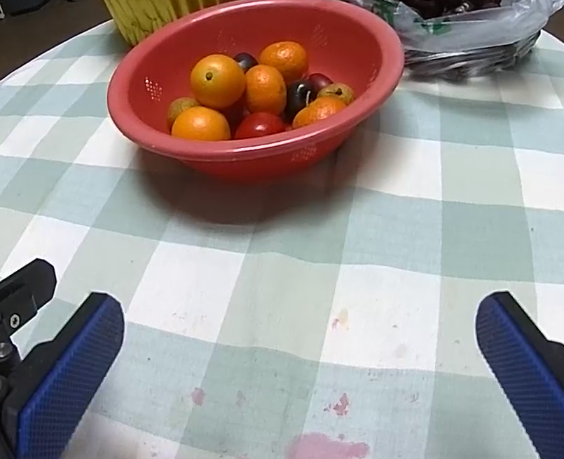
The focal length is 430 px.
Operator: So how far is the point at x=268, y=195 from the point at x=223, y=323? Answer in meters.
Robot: Around 0.087 m.
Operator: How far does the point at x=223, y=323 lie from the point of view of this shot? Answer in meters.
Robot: It's 0.214 m away.
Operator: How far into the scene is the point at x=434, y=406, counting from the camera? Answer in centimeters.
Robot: Somewhere near 17.3 cm.
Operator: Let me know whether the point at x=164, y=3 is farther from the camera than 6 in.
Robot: Yes
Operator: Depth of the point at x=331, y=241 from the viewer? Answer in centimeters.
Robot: 23.6 cm, roughly.
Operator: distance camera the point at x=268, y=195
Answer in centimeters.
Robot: Looks like 26.3 cm.
